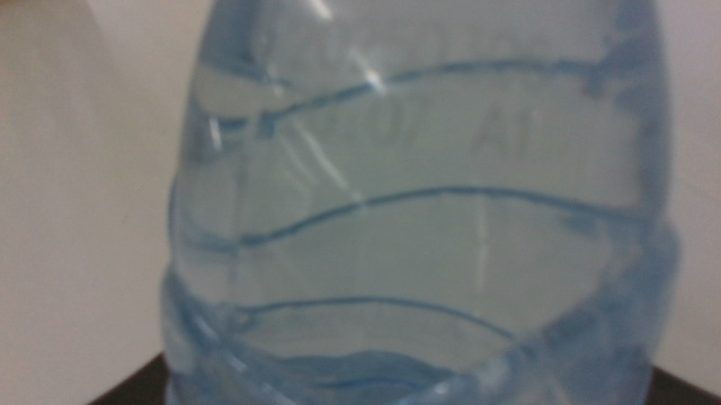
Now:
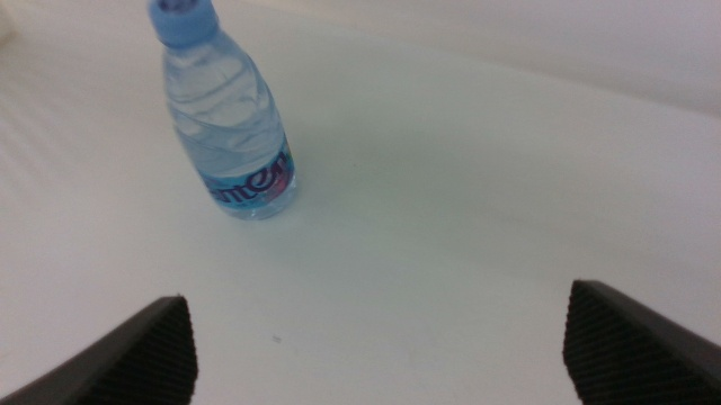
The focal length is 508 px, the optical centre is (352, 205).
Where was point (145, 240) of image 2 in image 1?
out of view
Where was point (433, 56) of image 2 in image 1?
out of view
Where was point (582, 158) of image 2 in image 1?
out of view
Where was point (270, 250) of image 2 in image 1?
out of view
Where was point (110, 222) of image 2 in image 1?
out of view
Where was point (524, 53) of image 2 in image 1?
out of view
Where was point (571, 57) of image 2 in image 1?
out of view
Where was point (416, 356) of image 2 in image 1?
out of view
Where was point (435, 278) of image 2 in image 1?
out of view
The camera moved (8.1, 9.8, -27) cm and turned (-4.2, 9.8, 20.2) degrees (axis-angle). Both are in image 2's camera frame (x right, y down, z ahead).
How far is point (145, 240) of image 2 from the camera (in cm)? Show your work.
Match in image 1: out of view, so can't triangulate
Estimated depth ≈ 37.6 cm
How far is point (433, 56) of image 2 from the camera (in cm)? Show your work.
Match in image 1: out of view, so can't triangulate
Estimated depth ≈ 49.6 cm
